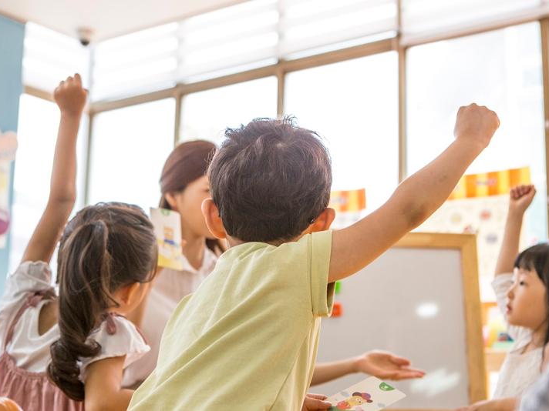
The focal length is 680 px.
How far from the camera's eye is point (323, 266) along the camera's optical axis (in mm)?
911

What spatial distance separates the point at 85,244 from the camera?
1.43 m

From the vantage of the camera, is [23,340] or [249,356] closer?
[249,356]

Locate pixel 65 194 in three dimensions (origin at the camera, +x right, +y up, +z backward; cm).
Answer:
(-50, 3, -165)

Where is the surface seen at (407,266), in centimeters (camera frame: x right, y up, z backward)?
(50, -23, -255)

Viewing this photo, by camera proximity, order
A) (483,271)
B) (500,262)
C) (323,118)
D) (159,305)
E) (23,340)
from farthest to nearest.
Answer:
1. (323,118)
2. (483,271)
3. (500,262)
4. (159,305)
5. (23,340)

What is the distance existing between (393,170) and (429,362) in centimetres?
256

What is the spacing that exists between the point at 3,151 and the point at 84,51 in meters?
1.81

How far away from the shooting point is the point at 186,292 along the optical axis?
209cm

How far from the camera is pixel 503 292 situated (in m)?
2.35

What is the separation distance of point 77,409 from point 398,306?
136 centimetres

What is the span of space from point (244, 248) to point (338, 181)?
4.06 m

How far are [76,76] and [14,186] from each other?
12.8 feet

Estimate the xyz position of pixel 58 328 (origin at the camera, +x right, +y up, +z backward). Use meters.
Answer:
(-0.46, -0.26, -1.46)

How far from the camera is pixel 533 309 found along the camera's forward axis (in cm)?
211

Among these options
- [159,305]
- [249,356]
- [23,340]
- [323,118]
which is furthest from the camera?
[323,118]

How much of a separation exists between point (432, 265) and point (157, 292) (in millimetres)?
1069

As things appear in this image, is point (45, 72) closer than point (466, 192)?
No

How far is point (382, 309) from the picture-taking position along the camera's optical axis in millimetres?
2516

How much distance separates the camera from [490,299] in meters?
4.25

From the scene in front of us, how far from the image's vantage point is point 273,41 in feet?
18.1

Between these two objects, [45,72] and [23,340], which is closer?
[23,340]

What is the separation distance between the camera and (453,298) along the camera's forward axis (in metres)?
2.50
